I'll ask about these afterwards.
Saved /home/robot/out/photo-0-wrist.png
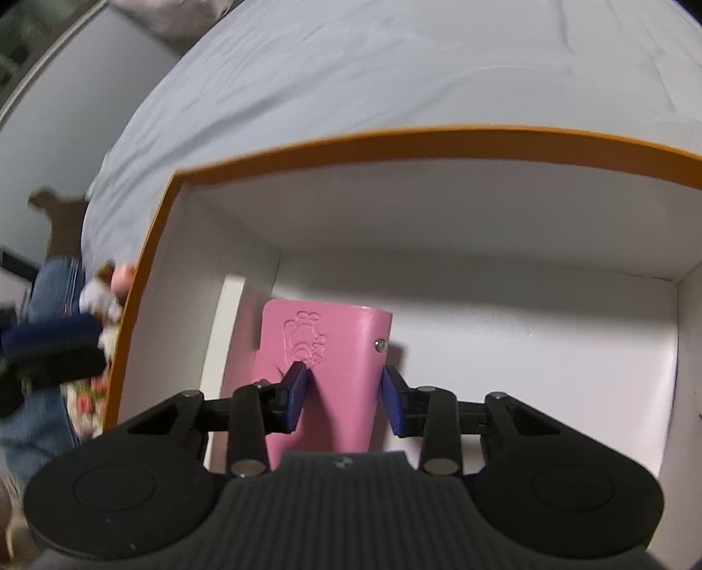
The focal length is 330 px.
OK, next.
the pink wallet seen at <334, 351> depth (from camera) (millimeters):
128
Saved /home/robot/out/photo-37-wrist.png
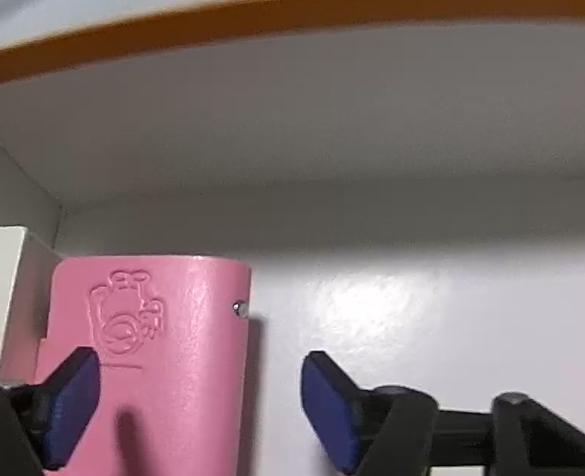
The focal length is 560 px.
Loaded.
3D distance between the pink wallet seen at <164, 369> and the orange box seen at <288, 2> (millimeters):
106
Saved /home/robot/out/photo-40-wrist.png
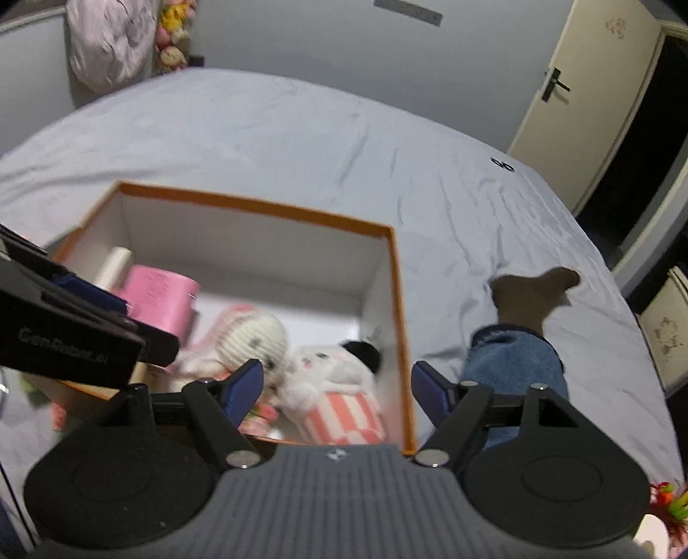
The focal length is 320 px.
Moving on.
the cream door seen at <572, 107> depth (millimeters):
1351
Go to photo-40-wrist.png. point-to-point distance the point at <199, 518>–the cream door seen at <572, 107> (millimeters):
2281
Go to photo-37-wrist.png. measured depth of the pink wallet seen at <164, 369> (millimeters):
154
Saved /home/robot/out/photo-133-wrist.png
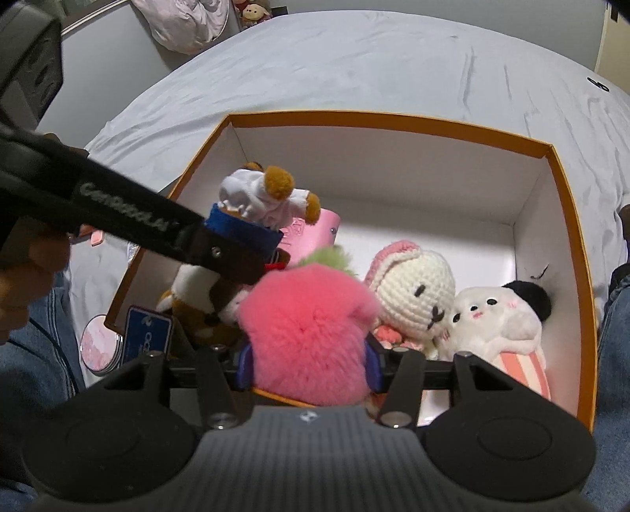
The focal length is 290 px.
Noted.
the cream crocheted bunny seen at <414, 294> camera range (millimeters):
161
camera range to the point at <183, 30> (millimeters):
1087
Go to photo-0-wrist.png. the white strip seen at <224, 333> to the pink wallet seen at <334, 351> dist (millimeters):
75
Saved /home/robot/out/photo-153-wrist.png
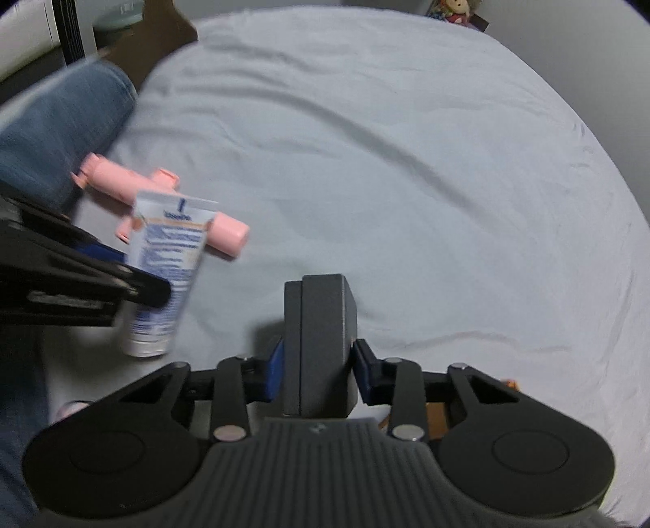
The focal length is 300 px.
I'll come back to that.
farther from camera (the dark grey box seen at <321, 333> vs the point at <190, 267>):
point at <190, 267>
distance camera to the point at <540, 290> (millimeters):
282
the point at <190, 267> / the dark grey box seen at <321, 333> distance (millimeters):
107
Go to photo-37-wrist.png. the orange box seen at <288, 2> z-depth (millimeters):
129
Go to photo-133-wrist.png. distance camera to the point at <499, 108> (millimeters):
361
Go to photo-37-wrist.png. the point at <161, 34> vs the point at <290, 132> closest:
point at <161, 34>
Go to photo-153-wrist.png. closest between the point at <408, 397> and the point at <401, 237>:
point at <408, 397>
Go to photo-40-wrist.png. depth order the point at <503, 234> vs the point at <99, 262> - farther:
point at <503, 234>
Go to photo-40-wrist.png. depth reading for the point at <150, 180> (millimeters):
390
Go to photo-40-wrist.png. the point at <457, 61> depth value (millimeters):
1377
